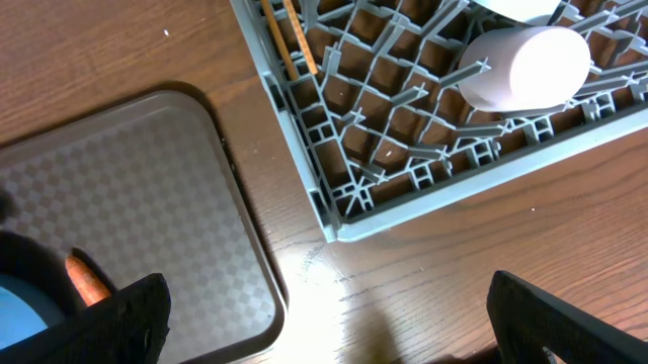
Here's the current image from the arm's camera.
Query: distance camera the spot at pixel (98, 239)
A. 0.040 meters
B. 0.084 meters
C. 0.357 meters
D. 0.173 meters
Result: C. 0.357 meters
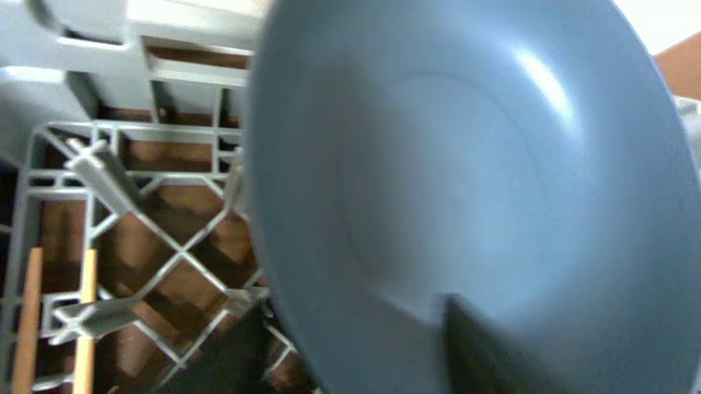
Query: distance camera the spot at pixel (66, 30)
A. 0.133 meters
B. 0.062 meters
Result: A. 0.133 meters
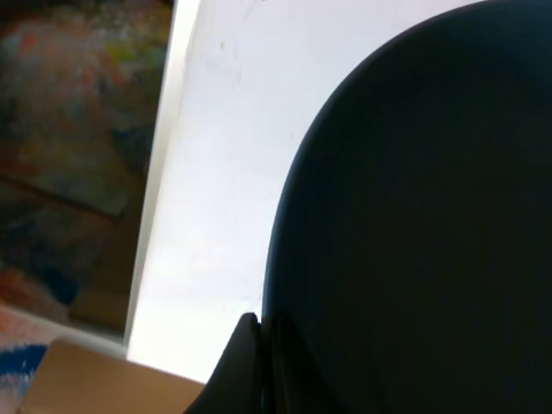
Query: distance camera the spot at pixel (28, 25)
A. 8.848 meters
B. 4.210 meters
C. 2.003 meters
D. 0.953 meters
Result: C. 2.003 meters
